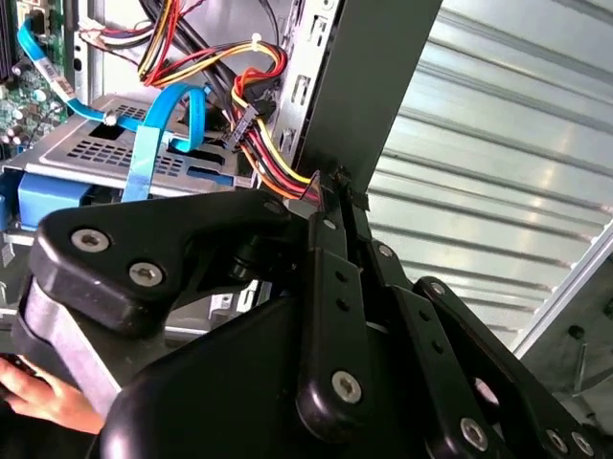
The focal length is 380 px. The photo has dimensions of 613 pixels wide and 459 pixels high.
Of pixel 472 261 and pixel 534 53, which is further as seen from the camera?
pixel 472 261

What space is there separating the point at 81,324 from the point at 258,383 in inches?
1.29

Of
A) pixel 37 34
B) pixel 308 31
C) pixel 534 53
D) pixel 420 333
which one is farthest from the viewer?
pixel 534 53

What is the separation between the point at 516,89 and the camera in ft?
1.14

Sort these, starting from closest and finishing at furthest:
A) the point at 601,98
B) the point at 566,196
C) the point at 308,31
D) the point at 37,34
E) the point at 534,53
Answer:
the point at 308,31, the point at 37,34, the point at 534,53, the point at 601,98, the point at 566,196

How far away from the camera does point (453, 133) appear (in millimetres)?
363

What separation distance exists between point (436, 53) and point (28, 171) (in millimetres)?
310

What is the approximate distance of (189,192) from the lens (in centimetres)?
20.3

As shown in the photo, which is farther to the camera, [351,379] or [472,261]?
[472,261]

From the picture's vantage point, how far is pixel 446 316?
4.30 inches

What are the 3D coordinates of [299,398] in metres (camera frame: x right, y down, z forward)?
(-0.001, 0.029, 0.064)

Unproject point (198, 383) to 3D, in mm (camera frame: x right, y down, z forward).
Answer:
(-17, 25, 60)

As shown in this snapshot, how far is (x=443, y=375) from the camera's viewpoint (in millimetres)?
77

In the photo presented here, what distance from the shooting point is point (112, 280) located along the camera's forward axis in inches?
2.56

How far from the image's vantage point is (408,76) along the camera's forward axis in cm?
15.4

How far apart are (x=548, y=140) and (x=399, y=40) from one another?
1.029ft

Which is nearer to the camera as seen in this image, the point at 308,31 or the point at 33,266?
the point at 33,266

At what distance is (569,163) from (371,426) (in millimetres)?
438

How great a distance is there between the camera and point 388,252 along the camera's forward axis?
0.13 meters

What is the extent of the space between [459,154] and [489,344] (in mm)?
312

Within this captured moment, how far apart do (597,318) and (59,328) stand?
221.5 cm

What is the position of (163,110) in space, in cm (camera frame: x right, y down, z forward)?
(-5.5, -4.6, 14.7)

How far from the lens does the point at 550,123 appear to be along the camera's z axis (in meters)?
0.37
